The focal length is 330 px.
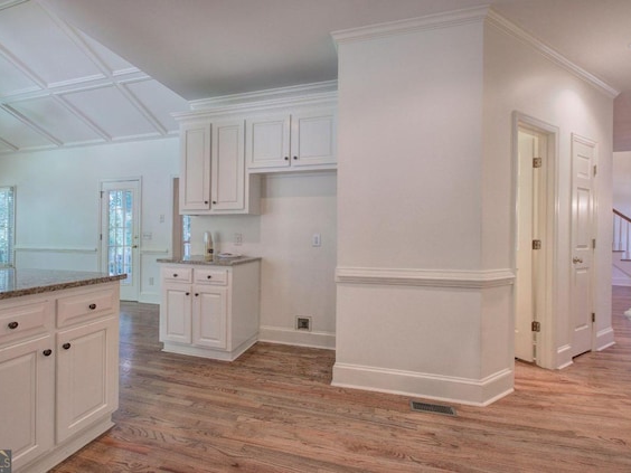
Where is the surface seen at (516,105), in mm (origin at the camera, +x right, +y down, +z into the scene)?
(1515, -993, 2546)

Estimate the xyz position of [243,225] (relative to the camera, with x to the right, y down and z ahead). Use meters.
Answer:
(-0.82, -0.13, 3.63)

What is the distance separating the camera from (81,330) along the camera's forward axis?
1.65 meters

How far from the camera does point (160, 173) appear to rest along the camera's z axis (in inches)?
203

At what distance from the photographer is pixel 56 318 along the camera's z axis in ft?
5.03

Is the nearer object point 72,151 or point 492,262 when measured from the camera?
point 492,262

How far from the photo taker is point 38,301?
146 centimetres

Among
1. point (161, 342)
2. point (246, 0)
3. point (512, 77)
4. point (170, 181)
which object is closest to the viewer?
point (246, 0)

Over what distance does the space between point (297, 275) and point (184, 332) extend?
1.25 meters

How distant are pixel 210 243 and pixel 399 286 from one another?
80.7 inches

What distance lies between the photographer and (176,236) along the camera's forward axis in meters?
5.22

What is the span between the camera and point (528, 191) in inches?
120

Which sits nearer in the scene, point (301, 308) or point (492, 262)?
point (492, 262)

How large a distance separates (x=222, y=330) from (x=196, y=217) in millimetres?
1464

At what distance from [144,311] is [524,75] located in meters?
5.23

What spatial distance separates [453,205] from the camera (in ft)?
7.63

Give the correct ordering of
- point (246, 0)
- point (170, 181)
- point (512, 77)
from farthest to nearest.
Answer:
point (170, 181) → point (512, 77) → point (246, 0)

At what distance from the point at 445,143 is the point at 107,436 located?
2820 millimetres

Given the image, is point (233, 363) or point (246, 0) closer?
point (246, 0)

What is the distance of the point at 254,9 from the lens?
2.21 meters

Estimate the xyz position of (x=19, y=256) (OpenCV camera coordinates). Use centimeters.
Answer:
(-568, 39, 595)

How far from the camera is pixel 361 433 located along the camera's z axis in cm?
193

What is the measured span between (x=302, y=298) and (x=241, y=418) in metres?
1.53
